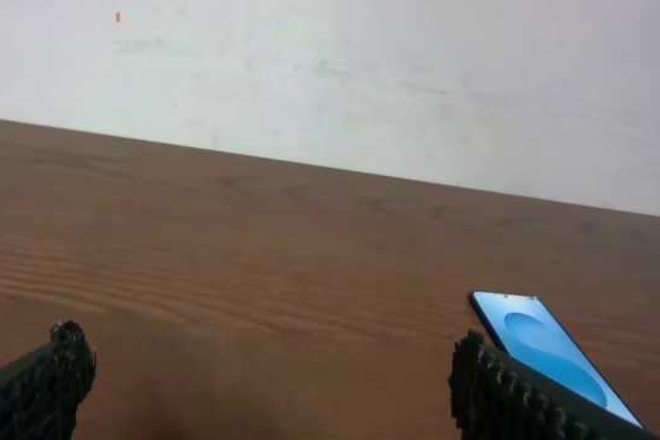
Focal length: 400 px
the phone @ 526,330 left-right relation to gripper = Right
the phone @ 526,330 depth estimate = 360 mm
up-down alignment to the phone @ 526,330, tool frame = 177 mm down
